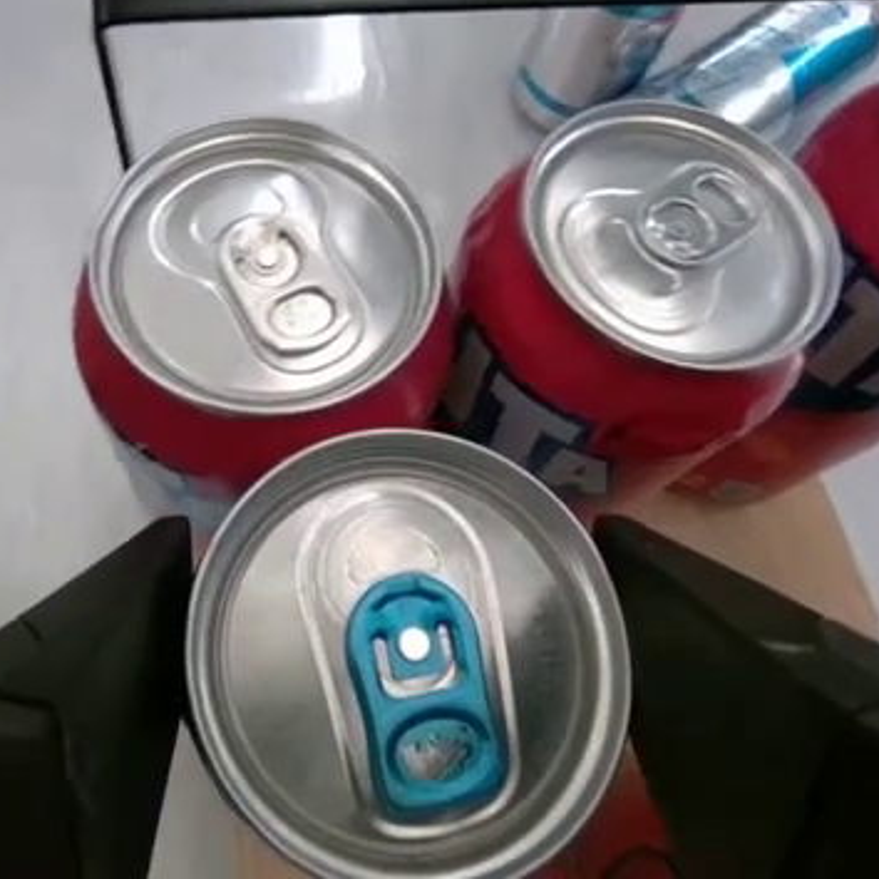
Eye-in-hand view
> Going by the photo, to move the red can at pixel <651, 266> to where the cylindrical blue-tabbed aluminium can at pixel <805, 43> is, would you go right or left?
right
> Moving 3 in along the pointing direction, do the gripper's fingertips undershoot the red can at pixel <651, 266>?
No.
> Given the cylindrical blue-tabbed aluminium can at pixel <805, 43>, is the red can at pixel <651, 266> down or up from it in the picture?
down
